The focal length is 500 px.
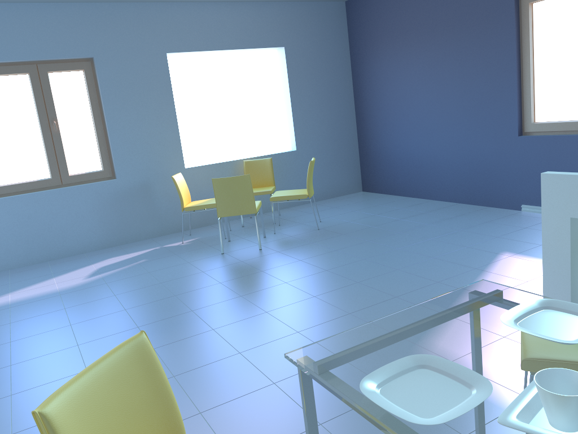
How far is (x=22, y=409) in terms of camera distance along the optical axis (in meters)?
2.30

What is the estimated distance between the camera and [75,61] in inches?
201

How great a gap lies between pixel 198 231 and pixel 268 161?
1.16 metres

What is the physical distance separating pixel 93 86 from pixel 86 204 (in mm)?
1226

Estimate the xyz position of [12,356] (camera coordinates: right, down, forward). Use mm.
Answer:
(-1607, 808, 2906)

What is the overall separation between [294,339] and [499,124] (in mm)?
3330

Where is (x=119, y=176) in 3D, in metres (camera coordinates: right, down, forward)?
(-1.82, -0.44, 5.37)

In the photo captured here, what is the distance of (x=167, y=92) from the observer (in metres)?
5.51

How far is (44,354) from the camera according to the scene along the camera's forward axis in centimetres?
288

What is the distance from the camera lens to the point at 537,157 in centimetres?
456

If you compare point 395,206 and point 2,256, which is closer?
point 2,256

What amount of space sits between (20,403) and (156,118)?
369cm

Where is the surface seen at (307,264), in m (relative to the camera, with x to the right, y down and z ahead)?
(0.14, 0.38, 3.95)

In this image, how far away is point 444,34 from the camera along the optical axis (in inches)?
205

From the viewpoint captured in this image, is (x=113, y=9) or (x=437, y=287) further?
(x=113, y=9)

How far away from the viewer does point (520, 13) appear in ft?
14.7

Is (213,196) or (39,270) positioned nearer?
(39,270)

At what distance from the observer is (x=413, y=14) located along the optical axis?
217 inches

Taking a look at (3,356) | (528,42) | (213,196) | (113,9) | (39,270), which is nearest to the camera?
(3,356)

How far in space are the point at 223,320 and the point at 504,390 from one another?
223cm

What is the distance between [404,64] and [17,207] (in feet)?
14.5

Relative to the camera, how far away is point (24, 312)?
144 inches

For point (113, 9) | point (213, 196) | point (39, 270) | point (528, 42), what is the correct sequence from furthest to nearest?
point (213, 196) > point (113, 9) > point (39, 270) > point (528, 42)
